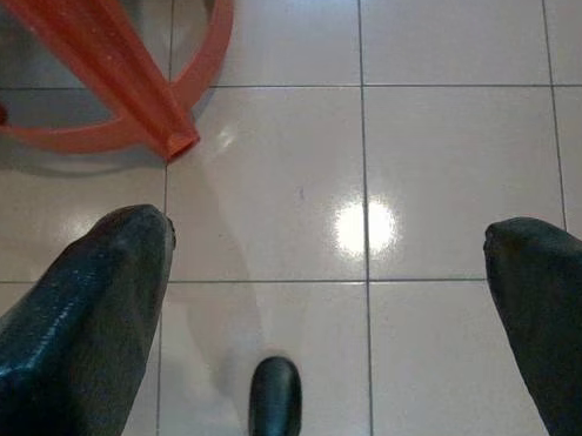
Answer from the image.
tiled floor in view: Yes
